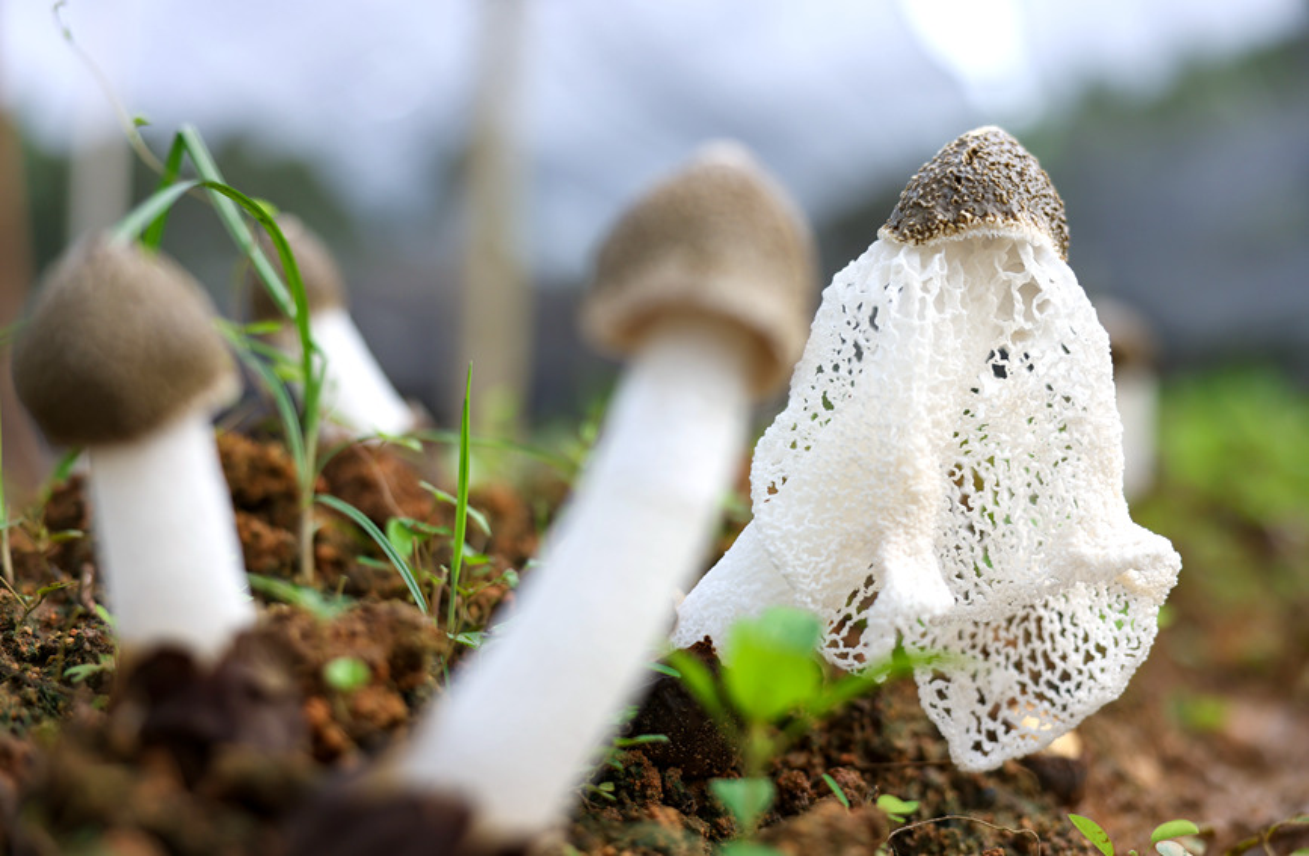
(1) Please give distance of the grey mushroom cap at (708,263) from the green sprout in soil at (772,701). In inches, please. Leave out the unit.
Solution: 3.5
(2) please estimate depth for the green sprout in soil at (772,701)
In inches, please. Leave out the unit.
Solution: 9.8
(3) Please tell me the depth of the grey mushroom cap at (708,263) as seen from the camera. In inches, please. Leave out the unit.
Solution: 9.1
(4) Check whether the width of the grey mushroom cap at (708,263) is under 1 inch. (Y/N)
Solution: N
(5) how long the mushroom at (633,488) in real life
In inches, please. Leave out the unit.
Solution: 5.5
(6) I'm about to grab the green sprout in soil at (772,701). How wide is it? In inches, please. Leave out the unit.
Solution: 1.9
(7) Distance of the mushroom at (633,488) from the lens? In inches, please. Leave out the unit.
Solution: 9.5
